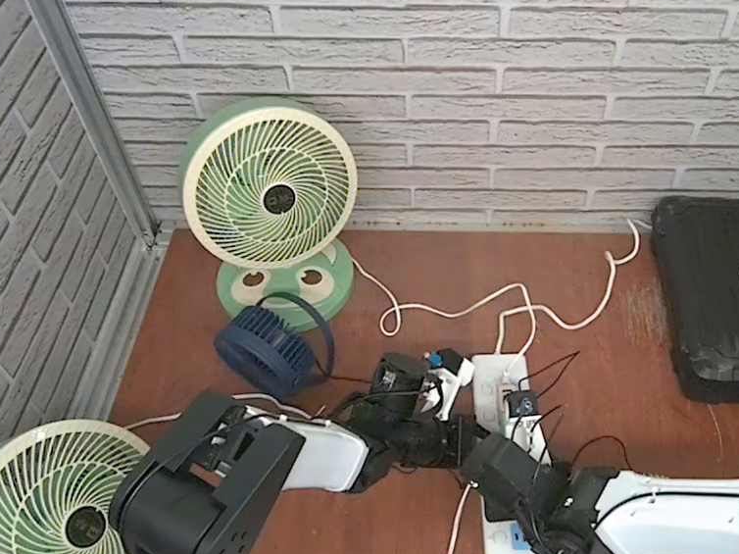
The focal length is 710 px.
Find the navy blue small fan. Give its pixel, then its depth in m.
(265, 353), 0.923 m
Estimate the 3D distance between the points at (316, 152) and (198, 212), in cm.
16.9
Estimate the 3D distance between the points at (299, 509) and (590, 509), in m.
0.437
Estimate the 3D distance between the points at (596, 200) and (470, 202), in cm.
21.6
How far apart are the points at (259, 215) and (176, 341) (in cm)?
27.4
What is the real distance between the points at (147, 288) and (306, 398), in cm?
36.3
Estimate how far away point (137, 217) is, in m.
1.214
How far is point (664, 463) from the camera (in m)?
0.952
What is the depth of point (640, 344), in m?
1.080
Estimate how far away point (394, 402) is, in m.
0.778
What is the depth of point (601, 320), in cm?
111.0
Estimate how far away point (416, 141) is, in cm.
112.9
